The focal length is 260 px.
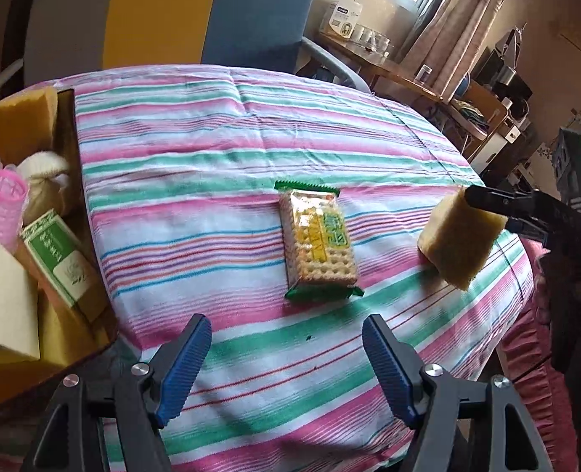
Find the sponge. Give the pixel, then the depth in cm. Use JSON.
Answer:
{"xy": [457, 239], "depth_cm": 18.7}

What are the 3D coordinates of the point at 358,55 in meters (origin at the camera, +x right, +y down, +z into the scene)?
(0.262, -0.697, 0.793)

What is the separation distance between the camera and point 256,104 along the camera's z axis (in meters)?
0.32

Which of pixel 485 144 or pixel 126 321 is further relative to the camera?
pixel 485 144

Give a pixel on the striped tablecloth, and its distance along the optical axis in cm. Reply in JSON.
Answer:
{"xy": [217, 155], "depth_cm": 23.8}

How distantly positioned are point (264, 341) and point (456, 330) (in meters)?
0.18

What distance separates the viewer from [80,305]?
93 millimetres

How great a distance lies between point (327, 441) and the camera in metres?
0.12

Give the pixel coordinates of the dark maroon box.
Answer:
(67, 134)

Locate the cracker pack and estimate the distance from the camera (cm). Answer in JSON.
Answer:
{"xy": [318, 239], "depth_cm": 18.4}

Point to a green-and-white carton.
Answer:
(59, 261)

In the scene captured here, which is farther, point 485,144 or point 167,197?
point 485,144

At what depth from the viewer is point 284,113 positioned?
13.03 inches

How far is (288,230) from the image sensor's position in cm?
19.3

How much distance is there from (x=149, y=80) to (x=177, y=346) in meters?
0.38

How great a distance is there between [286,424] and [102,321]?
12.2 centimetres

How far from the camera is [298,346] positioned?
0.495 ft

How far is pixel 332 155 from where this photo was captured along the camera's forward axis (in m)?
0.30

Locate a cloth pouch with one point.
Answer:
(46, 181)

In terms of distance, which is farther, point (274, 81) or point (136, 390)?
point (274, 81)

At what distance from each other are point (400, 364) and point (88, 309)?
144 mm

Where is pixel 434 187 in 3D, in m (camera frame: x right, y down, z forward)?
(0.223, -0.077, 0.353)

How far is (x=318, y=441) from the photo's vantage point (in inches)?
4.56
